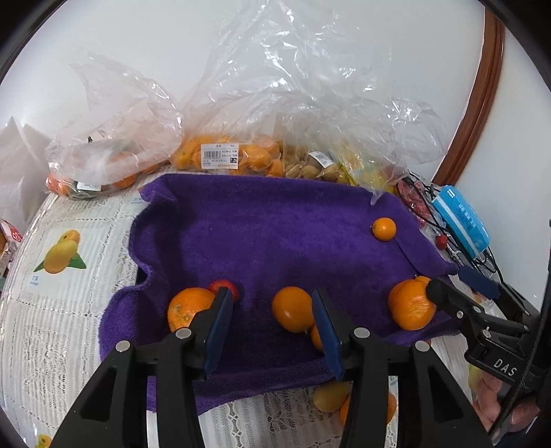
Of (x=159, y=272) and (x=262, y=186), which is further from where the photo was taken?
(x=262, y=186)

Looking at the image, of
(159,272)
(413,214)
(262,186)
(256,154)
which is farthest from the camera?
(413,214)

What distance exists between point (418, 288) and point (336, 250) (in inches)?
4.15

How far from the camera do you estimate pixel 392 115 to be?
0.447ft

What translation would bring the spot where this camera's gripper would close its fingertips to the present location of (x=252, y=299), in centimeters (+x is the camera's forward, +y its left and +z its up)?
(4.1, 1.6, -1.5)

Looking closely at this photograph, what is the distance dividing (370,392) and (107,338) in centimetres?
14.4

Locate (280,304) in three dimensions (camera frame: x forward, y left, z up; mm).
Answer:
(148, -6, -47)

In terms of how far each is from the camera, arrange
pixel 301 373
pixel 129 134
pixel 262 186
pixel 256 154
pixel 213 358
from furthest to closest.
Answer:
pixel 256 154 > pixel 262 186 > pixel 129 134 > pixel 301 373 > pixel 213 358

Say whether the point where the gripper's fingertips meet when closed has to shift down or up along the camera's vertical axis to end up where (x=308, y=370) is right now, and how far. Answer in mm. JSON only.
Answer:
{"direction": "down", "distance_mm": 46}

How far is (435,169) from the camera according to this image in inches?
19.68

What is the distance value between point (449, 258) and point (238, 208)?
0.371 m

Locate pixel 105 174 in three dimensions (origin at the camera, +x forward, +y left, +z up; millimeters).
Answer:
(186, 198, 77)

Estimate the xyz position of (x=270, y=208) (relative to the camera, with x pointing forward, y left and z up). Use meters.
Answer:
(0.254, 0.002, 0.037)

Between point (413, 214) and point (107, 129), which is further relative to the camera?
point (413, 214)

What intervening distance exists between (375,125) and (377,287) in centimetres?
17.0

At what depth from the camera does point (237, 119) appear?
23.1 cm

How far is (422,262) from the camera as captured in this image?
0.743ft

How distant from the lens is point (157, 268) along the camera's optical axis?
0.140 metres

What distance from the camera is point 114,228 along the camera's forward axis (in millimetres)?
189

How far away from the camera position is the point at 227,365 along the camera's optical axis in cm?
13.1

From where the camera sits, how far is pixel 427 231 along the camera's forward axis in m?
0.315

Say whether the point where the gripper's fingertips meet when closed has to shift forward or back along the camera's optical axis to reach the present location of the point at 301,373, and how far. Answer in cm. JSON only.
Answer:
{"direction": "back", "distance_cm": 2.0}

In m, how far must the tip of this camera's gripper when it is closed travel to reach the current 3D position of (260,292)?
0.050

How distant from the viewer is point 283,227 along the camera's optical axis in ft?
0.785

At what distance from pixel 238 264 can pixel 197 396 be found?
12.3cm

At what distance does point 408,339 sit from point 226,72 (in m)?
0.275

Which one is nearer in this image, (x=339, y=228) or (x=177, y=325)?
(x=177, y=325)
